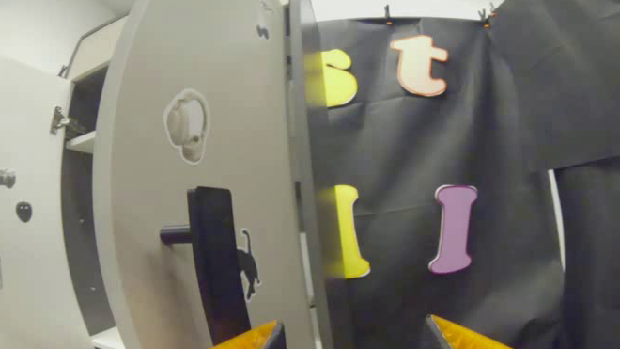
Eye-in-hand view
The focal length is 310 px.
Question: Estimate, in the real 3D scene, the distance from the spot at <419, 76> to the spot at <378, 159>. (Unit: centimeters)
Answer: They're about 35.2 cm apart.

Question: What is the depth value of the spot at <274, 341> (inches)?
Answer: 4.9 in, roughly.

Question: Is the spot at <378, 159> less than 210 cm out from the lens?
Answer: Yes.

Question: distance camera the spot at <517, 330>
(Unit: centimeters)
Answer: About 69.1 cm.

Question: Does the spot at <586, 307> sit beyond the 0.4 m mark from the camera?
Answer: Yes.

